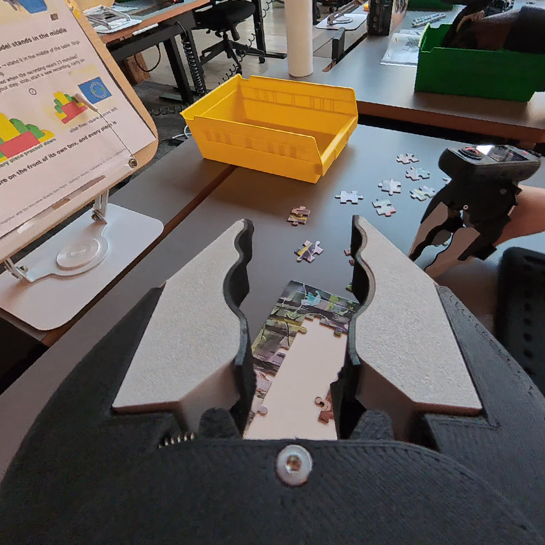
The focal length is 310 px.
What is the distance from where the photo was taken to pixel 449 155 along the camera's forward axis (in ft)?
0.958

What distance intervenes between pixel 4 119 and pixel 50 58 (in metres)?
0.087

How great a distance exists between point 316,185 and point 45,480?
56.4cm

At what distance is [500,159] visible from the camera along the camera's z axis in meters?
0.288

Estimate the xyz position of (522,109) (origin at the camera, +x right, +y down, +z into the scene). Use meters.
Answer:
(0.574, -0.372, 0.627)

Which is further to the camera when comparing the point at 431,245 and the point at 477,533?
the point at 431,245

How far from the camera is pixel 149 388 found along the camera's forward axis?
0.071 metres

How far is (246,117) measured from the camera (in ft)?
2.470

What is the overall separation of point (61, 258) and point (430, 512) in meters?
0.581

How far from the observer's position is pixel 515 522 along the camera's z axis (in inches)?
1.72

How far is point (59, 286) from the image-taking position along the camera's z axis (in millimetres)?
489

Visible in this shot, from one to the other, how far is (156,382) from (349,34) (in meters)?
1.378

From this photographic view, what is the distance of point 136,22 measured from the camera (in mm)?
1554

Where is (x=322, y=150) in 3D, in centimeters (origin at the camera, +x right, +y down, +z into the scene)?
(11.1, -26.4, 64.2)

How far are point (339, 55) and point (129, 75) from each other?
2.593 m

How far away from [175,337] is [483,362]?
0.239 ft

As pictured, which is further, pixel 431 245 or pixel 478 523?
pixel 431 245

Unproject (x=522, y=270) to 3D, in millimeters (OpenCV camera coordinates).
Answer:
(336, -3, 383)

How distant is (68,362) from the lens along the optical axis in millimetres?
415

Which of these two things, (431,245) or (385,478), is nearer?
(385,478)

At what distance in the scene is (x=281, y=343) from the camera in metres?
0.390
